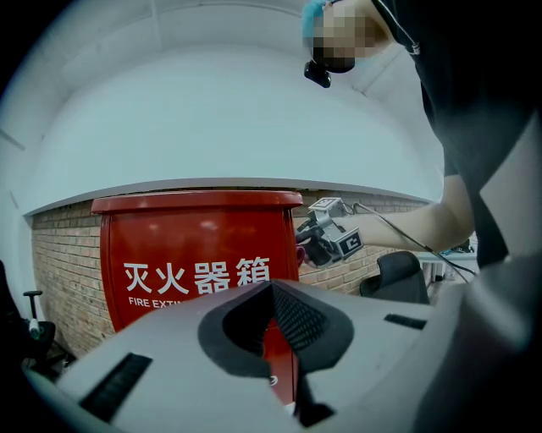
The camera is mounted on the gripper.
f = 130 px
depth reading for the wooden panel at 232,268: not in frame
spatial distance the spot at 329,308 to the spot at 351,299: 0.019 meters
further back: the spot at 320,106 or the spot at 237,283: the spot at 320,106
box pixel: 196,246
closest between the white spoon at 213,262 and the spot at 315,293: not in the image
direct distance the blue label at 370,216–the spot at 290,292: not in this picture
